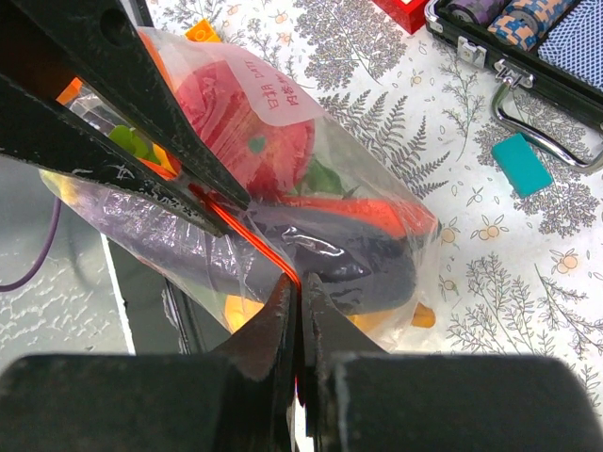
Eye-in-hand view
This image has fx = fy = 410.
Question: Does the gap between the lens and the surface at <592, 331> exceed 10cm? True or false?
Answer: True.

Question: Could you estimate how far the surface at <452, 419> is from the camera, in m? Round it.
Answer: Close to 0.03m.

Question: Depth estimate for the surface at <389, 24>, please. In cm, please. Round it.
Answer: It's about 42cm away.

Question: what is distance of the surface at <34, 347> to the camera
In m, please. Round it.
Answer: Looks like 0.47m.

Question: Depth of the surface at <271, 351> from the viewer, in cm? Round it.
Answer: It's 8cm away.

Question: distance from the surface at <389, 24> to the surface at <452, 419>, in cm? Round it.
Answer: About 46cm apart.

